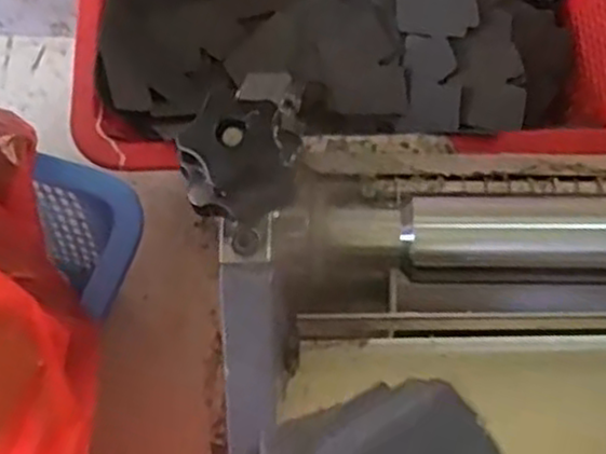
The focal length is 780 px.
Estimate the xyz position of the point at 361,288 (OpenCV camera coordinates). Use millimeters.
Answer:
(30, 31, 401)

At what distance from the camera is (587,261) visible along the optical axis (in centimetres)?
37.0

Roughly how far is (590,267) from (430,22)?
27.9 centimetres

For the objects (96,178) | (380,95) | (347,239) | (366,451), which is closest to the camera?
(366,451)

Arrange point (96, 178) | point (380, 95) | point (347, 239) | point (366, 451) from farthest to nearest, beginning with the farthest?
point (380, 95), point (96, 178), point (347, 239), point (366, 451)

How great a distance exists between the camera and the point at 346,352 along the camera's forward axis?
38.2 centimetres

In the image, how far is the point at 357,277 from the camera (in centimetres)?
40.1

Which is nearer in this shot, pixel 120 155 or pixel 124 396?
pixel 120 155

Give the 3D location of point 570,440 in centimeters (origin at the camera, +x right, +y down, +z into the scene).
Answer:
(12.7, 10.1, 37.7)

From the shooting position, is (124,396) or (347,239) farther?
(124,396)

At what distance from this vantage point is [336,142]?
0.50 meters

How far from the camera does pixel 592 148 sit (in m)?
0.49

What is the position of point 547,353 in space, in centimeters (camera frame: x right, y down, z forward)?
(11.8, 6.1, 38.2)

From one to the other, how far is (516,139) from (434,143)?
54mm

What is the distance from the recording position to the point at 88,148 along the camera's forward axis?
510 mm

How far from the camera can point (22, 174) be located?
1.510 ft

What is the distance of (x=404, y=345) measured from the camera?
38.2 cm

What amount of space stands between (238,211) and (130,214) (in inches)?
8.32

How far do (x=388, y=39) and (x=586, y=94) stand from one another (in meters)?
0.15

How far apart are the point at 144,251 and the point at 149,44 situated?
156 millimetres

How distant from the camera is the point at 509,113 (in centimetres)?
52.5

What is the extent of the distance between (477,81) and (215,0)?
228 mm

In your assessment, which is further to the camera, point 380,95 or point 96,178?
point 380,95
